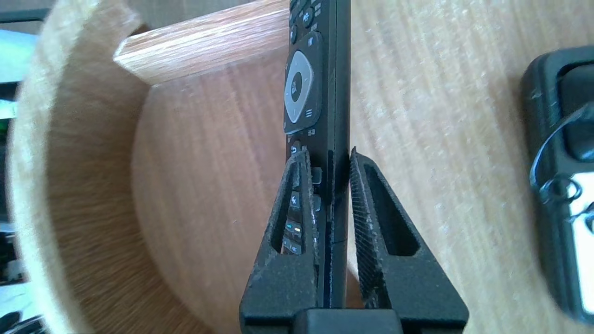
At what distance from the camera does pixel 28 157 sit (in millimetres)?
185

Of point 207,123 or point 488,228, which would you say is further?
point 207,123

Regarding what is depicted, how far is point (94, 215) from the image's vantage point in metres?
0.229

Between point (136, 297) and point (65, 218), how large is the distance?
0.086m

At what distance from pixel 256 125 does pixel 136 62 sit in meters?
0.113

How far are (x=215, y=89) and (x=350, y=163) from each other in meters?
0.216

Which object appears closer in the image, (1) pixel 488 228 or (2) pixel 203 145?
(1) pixel 488 228

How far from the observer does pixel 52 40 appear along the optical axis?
0.624ft

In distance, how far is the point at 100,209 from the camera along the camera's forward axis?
0.782 ft

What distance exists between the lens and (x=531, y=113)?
0.588 ft

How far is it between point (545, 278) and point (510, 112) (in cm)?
10.5

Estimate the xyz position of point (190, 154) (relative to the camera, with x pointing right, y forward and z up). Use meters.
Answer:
(-0.106, 0.293, 0.014)

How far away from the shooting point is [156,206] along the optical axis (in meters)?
0.291

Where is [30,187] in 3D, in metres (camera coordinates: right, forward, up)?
(-0.165, 0.183, -0.011)

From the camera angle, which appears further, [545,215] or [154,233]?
[154,233]

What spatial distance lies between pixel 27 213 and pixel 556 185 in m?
0.307

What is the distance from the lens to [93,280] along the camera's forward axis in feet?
0.678

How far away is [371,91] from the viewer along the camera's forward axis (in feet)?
0.616

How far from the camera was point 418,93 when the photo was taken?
0.188 m

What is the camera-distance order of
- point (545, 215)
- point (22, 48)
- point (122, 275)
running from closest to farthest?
point (545, 215), point (122, 275), point (22, 48)

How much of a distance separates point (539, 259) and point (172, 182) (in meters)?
0.297

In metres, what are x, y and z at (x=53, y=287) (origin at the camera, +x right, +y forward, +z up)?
(-0.147, 0.178, -0.071)

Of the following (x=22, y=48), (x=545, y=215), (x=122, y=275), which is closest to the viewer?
(x=545, y=215)
